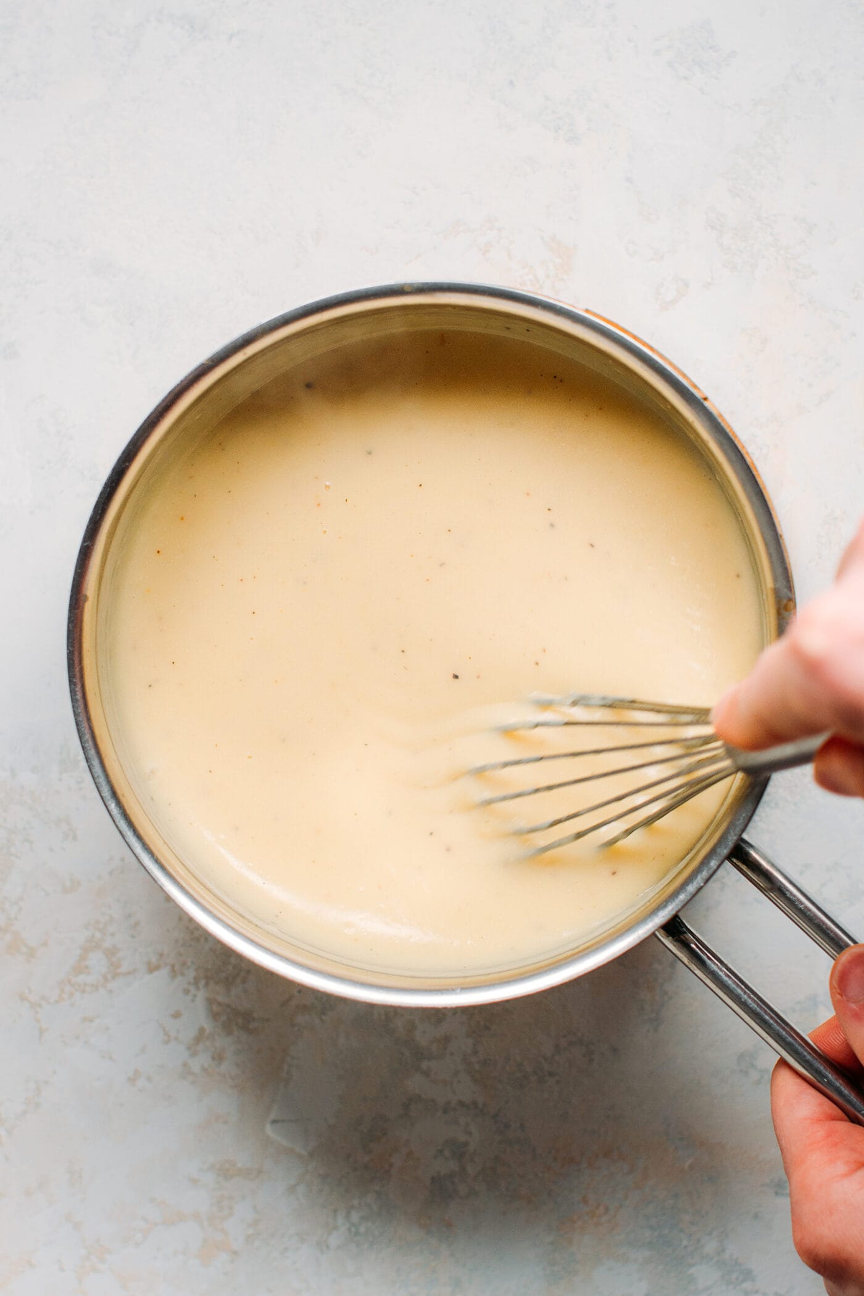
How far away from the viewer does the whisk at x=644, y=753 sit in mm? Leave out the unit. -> 379
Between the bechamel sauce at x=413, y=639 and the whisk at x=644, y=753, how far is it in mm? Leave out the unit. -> 76
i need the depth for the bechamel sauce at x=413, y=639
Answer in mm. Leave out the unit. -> 386
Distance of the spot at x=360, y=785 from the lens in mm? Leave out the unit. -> 387
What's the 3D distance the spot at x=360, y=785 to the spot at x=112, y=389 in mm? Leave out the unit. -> 146
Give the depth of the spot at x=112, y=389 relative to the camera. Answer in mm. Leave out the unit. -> 405
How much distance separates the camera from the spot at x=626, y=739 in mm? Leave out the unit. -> 379
